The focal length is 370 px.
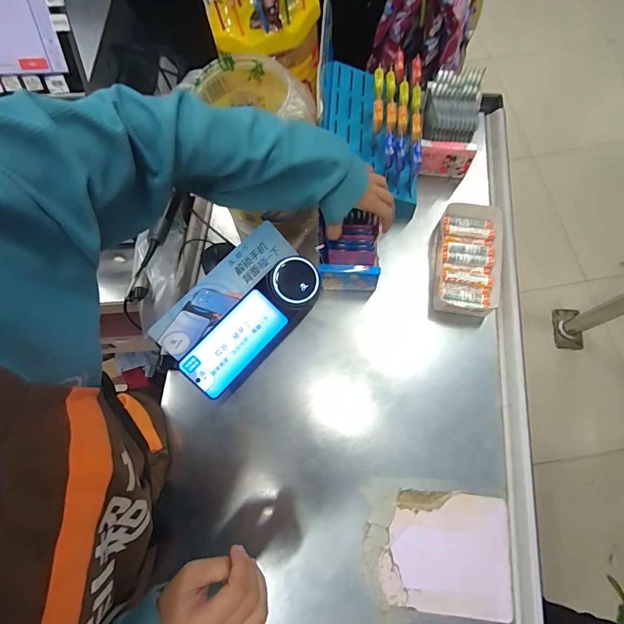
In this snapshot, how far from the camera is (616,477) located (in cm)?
123.8

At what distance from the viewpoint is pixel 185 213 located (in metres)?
0.674

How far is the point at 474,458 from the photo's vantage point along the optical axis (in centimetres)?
51.7

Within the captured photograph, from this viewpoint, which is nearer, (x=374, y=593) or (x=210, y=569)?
(x=210, y=569)

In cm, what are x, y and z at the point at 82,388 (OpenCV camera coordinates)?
(-17.4, 5.8, 28.1)

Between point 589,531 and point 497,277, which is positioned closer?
point 497,277

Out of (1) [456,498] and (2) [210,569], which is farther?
(1) [456,498]

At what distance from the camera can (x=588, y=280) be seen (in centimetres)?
145.3

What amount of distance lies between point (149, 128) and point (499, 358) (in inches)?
21.05

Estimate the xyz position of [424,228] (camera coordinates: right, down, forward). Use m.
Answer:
(0.192, -0.144, 0.634)

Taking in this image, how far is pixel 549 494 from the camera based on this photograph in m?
1.267

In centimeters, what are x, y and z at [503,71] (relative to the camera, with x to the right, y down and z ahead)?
(97.4, -122.1, 188.0)

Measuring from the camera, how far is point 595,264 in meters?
1.478

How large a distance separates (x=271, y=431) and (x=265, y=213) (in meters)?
0.325

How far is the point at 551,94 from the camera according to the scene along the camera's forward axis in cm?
183.2

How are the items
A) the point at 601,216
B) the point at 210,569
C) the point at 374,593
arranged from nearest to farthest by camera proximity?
the point at 210,569 < the point at 374,593 < the point at 601,216

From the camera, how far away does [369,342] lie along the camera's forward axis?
575mm

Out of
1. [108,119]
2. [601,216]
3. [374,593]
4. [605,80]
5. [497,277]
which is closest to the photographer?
[108,119]

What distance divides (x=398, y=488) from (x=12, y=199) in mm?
515

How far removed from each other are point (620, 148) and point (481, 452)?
1821 mm

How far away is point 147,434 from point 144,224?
11.29 inches

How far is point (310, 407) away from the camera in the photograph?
0.548m

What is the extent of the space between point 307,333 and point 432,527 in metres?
0.316
